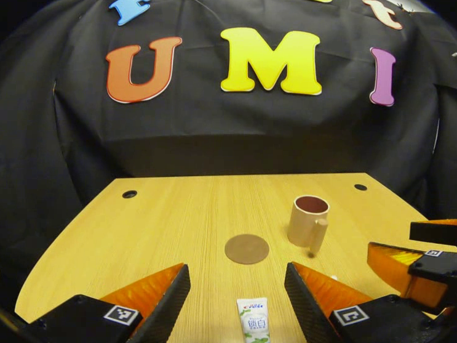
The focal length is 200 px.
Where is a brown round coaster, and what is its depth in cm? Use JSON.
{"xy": [247, 249], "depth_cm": 36.7}
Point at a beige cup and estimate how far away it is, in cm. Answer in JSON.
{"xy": [307, 221], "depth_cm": 34.8}
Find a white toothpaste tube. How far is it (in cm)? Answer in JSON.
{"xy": [253, 331], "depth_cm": 20.6}
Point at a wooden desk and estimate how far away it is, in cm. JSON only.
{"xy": [170, 221], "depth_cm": 44.0}
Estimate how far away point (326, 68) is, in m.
0.52
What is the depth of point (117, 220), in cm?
42.3
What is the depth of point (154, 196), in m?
0.54
